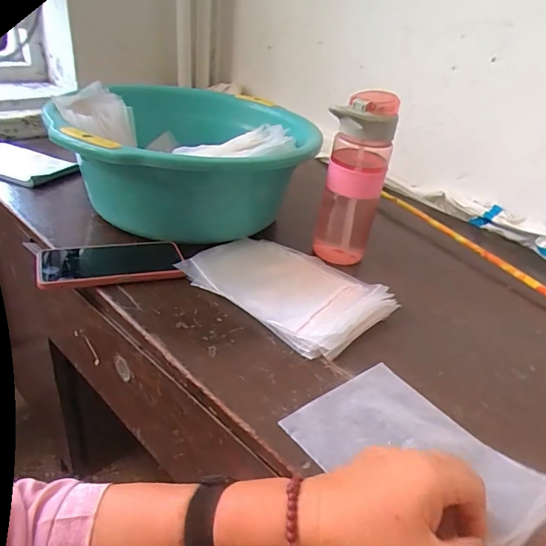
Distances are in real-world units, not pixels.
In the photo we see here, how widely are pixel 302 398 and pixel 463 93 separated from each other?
66.8 centimetres

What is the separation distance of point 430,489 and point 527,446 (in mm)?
185

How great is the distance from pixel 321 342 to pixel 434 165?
566 mm

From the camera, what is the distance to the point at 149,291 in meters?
0.50

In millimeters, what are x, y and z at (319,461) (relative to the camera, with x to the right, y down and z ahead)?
(36, 148, 350)

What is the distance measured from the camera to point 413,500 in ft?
0.89

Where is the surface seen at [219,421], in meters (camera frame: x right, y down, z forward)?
(-0.048, 0.132, 0.397)

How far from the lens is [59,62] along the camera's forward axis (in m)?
0.91

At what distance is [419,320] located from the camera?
1.826 ft

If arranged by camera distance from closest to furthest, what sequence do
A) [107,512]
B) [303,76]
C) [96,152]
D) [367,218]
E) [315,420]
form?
[107,512] → [315,420] → [96,152] → [367,218] → [303,76]

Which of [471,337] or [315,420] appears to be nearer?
[315,420]

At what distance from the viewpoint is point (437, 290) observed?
61.2cm

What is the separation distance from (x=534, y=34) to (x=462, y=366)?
557 mm

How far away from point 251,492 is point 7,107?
83.2 centimetres

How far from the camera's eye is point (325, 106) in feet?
4.17

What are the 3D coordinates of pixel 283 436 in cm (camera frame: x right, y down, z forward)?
(0.9, 13.6, 37.1)

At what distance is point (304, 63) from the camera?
3.541 ft

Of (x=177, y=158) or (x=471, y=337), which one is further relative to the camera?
(x=471, y=337)

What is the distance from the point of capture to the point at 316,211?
0.79 m

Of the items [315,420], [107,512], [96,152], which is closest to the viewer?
[107,512]

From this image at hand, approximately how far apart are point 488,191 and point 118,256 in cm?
65.9

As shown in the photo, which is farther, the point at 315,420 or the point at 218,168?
the point at 218,168

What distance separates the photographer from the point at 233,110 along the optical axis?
76.8cm
